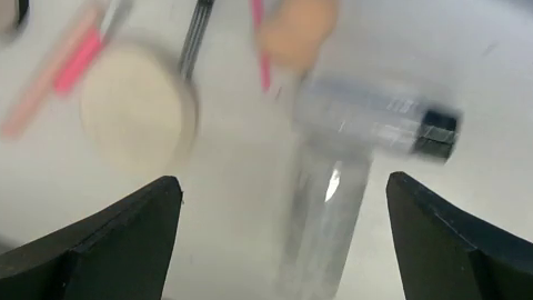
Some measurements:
Question: How far does the hand need to go straight ahead to be even with the longer pale pink cylindrical stick at (38,89)?
Options: 6.7 centimetres | 14.2 centimetres
Answer: 14.2 centimetres

Question: The longer pale pink cylindrical stick at (38,89), left or right of the fingertips, and how much?
Options: left: 18.2 centimetres | right: 18.2 centimetres
Answer: left: 18.2 centimetres

